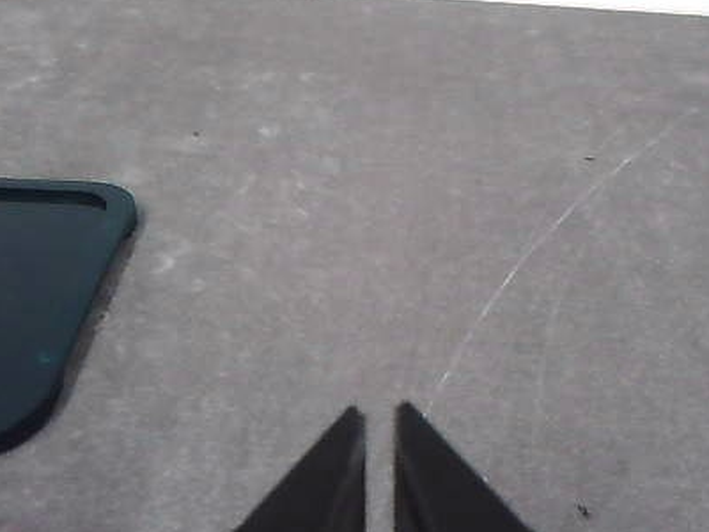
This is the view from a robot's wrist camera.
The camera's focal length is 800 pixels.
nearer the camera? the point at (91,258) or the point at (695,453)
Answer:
the point at (695,453)
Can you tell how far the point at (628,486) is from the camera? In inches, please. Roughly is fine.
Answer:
10 in
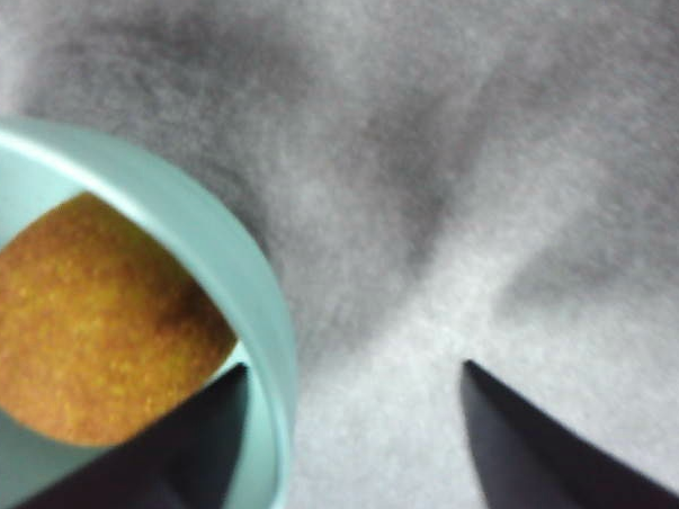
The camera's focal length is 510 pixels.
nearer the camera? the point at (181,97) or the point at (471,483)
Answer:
the point at (181,97)
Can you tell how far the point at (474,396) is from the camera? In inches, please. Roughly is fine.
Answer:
4 in
